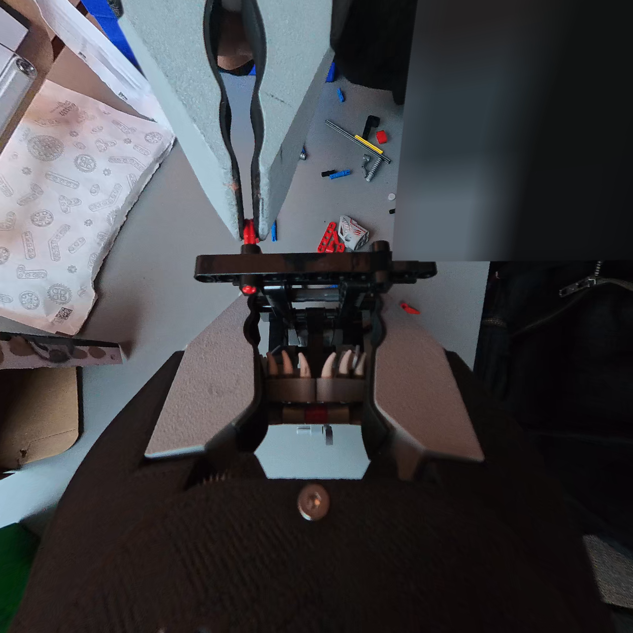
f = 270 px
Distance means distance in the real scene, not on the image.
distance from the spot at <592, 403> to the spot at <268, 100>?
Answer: They're about 0.290 metres apart.
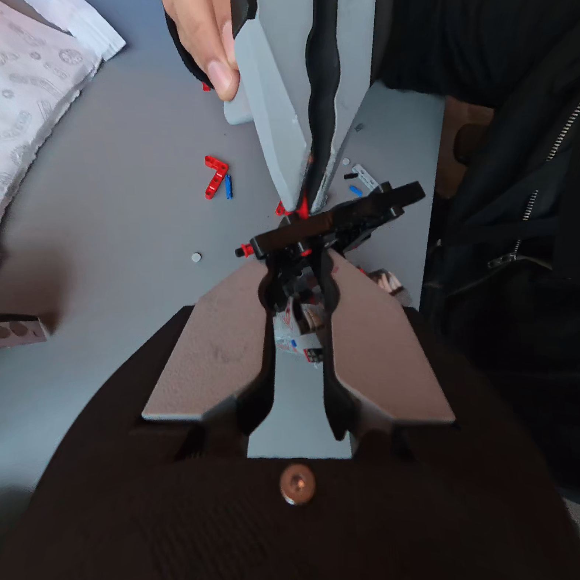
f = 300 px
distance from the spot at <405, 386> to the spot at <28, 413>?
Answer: They're about 0.286 metres apart.
